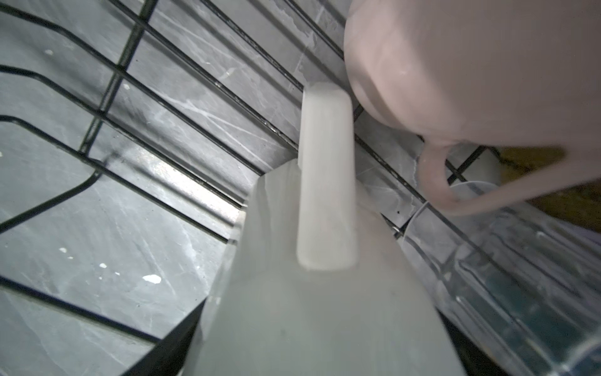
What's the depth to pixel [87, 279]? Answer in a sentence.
From where the picture was taken, pixel [87, 279] is about 16.6 centimetres away.
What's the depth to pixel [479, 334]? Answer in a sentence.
From where the picture was taken, pixel [479, 334] is about 9.7 centimetres away.
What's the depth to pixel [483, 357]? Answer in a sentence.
From where the picture was taken, pixel [483, 357] is about 6.0 centimetres away.
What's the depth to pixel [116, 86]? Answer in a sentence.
From where the picture was taken, pixel [116, 86] is about 12.5 centimetres away.
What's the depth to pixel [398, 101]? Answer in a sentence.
From where the picture was taken, pixel [398, 101] is about 7.8 centimetres away.
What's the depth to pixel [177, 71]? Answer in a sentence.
From where the picture was taken, pixel [177, 71] is about 12.5 centimetres away.
